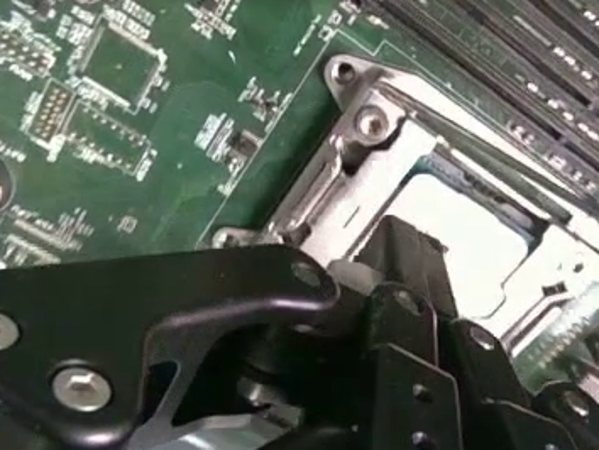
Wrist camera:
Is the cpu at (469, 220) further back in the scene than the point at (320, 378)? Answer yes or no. yes
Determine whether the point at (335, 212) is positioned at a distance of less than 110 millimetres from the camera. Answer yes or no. no
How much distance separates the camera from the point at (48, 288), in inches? 3.3 inches
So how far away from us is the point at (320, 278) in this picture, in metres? 0.113 metres
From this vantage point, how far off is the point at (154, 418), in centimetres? 9.3 centimetres
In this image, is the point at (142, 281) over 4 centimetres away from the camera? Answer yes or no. yes
